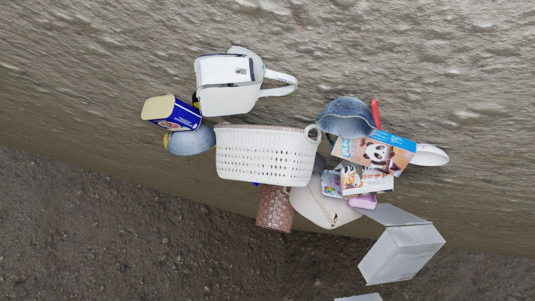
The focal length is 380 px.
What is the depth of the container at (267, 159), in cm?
89.8
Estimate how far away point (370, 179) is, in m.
0.906
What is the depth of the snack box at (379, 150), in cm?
78.8
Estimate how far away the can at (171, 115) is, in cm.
91.2
